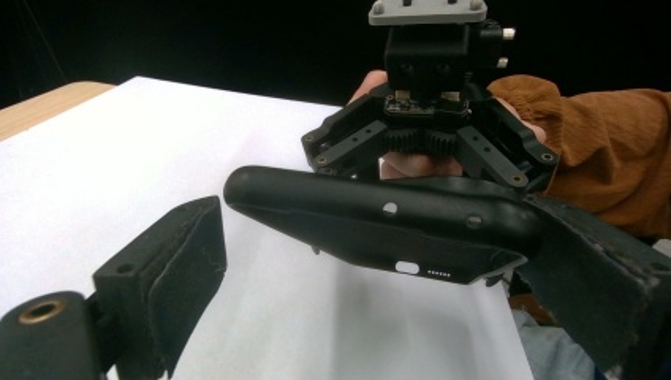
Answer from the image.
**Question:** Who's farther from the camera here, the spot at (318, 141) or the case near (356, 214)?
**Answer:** The spot at (318, 141)

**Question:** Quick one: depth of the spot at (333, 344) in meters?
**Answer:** 0.221 metres

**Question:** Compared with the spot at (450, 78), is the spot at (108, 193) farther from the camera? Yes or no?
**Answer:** Yes

